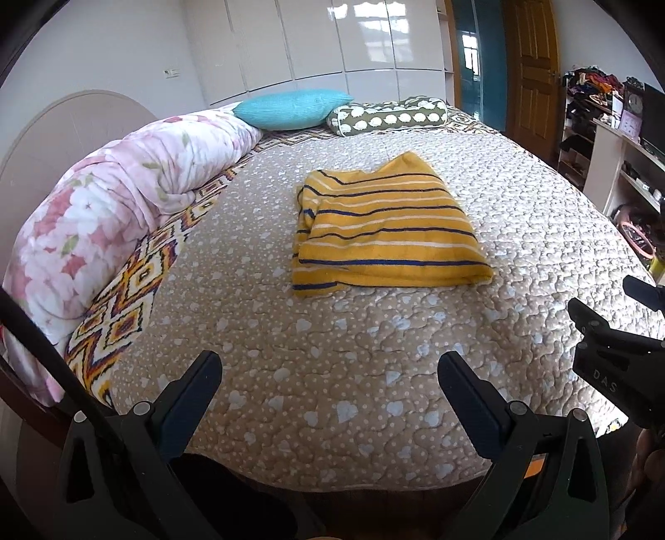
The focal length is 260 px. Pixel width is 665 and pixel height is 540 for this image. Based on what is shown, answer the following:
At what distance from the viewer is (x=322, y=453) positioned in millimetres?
170

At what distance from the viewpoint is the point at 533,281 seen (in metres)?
0.241

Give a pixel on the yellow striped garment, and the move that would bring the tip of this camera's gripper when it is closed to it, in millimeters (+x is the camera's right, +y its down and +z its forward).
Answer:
[386,233], offset (60, -84, 135)

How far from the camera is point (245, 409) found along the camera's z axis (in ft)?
0.641

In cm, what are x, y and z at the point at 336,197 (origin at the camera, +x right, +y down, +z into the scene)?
(0.7, -10.8, 32.6)

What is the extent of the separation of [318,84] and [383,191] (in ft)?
6.838

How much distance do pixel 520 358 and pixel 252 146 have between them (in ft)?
3.274

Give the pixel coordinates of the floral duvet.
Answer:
(112,208)

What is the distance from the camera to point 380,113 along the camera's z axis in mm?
719

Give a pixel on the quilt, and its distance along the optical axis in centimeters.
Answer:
(332,374), 21.2 centimeters

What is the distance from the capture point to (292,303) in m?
0.284

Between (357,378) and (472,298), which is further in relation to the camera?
(472,298)

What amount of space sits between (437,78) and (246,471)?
258.5 cm

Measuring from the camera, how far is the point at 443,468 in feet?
0.483

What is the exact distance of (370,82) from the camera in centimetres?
168.2

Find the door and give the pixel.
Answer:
(534, 71)

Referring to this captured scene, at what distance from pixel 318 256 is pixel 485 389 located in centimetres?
20.3

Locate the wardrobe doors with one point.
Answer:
(332, 42)

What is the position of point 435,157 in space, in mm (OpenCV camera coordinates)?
(253, -295, 533)

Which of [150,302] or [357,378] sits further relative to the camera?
[150,302]

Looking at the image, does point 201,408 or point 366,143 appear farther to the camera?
point 366,143

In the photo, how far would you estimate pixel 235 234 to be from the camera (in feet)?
1.354

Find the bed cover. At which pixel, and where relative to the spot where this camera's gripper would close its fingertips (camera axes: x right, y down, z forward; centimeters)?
[332,353], offset (0.2, 3.3, 9.7)
